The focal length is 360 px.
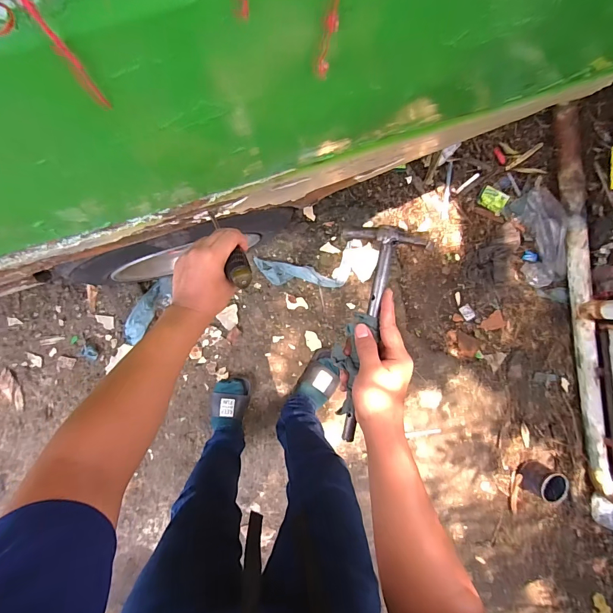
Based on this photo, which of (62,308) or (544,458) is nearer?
(62,308)

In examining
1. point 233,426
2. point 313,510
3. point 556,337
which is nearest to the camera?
point 313,510

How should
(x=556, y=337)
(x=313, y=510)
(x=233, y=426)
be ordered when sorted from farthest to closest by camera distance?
(x=556, y=337), (x=233, y=426), (x=313, y=510)

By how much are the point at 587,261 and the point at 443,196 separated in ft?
1.455

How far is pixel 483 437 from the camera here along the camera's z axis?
1.183 metres

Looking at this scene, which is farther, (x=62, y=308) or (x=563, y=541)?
(x=563, y=541)

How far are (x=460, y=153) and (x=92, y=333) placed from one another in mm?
1240

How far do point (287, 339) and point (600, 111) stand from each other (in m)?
1.111

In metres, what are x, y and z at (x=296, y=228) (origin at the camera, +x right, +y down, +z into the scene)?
(-0.034, -0.232, 1.120)

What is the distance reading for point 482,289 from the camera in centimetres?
117.0

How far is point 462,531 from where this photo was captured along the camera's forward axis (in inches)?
47.50

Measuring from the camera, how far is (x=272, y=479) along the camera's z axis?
1160mm

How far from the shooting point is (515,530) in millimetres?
1215

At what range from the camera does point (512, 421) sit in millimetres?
1184

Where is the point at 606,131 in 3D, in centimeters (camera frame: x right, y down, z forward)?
(85.7, -49.7, 111.7)

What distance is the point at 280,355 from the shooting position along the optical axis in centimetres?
113.8

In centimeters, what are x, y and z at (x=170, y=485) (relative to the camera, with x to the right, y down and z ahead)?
(-44.1, 58.1, 112.0)

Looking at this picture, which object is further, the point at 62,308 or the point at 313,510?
the point at 62,308

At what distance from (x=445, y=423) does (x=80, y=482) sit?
111.9 cm

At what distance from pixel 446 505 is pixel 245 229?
110.8cm

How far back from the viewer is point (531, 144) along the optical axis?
3.724ft

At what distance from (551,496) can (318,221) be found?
3.605 feet

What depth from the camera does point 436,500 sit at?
119.4 cm
